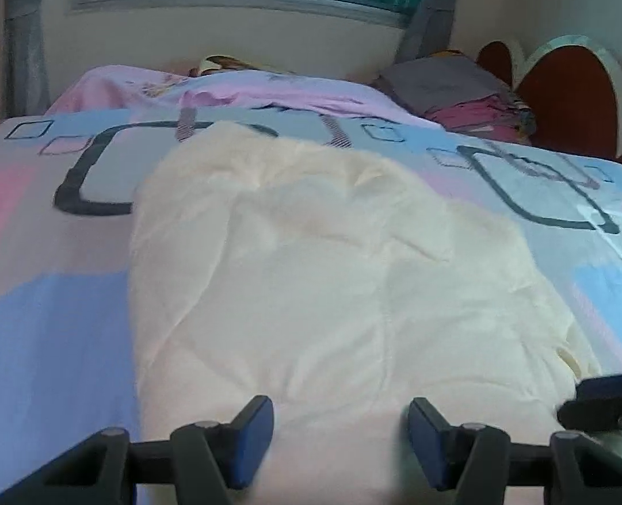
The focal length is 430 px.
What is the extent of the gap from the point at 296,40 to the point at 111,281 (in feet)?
6.00

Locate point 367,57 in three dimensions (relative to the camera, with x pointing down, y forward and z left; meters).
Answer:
(-0.958, 1.946, -0.258)

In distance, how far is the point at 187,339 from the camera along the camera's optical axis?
15.7 centimetres

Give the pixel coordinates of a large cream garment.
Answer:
(343, 286)

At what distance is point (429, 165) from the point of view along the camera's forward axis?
1.849 ft

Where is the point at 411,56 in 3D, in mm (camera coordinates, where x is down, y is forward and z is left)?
(-980, 1931, -473)

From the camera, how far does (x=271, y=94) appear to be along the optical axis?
778 millimetres

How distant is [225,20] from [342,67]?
59.7cm

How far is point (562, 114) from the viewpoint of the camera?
150.4cm

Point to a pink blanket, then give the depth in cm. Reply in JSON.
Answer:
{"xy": [216, 93], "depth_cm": 74.5}

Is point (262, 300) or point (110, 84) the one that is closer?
point (262, 300)

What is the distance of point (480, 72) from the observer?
1651mm

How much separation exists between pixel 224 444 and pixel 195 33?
1929mm

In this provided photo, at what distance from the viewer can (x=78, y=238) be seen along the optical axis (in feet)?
1.05

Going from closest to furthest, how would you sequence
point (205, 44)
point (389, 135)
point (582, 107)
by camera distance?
1. point (389, 135)
2. point (582, 107)
3. point (205, 44)

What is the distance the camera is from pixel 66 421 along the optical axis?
187mm

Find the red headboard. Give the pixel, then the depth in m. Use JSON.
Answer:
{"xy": [573, 90], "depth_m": 1.436}

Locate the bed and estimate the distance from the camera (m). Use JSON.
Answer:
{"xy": [9, 286], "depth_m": 0.263}

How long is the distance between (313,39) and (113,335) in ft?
6.25

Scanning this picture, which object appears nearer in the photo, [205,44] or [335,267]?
[335,267]

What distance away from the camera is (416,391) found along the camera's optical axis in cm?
14.7
